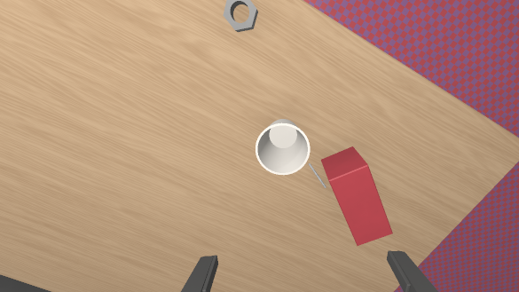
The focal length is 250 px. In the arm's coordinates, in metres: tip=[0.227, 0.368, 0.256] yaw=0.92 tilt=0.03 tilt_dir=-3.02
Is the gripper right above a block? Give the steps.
Block: pixel (357, 195)
Spot straight below the gripper: (291, 134)
Error right in the image ≈ 0.089 m
Error up in the image ≈ -0.069 m
Image right, in the arm's axes = (cos(yaw), sin(yaw)) = (cos(0.92), sin(0.92)) = (0.606, 0.796)
Image up, in the arm's axes = (-sin(yaw), cos(yaw)) = (-0.796, 0.606)
Move = error right × image right + error up × image up = 0.089 × (0.606, 0.796) + (-0.069) × (-0.796, 0.606) = (0.109, 0.029) m
Target = tip + move = (0.227, 0.368) + (0.109, 0.029) = (0.336, 0.397) m
Length of the move = √(0.109² + 0.029²) = 0.113 m
Lined up (within 0.02 m)? 0.113 ≥ 0.02, so no
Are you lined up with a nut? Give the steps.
Nut: pixel (232, 5)
Spot straight below the gripper: (291, 134)
Error right in the image ≈ -0.075 m
Error up in the image ≈ 0.175 m
Image right, in the arm's axes = (cos(yaw), sin(yaw)) = (cos(0.92), sin(0.92)) = (0.606, 0.796)
Image up, in the arm's axes = (-sin(yaw), cos(yaw)) = (-0.796, 0.606)
Move = error right × image right + error up × image up = -0.075 × (0.606, 0.796) + 0.175 × (-0.796, 0.606) = (-0.185, 0.046) m
Target = tip + move = (0.227, 0.368) + (-0.185, 0.046) = (0.042, 0.414) m
Length of the move = √((-0.185)² + 0.046²) = 0.191 m
Lined up (within 0.02 m)? 0.191 ≥ 0.02, so no
